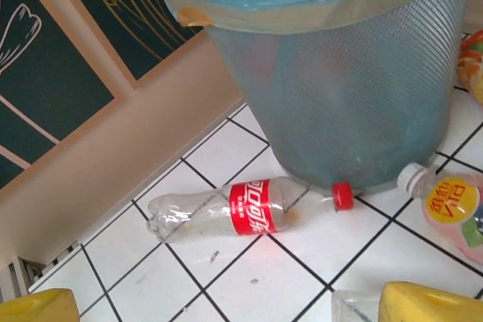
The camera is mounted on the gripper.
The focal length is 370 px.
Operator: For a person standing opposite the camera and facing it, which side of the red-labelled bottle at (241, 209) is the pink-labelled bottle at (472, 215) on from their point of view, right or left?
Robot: Left.
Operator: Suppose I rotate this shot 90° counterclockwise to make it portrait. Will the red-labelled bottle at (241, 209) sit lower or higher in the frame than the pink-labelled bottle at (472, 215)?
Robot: Lower.
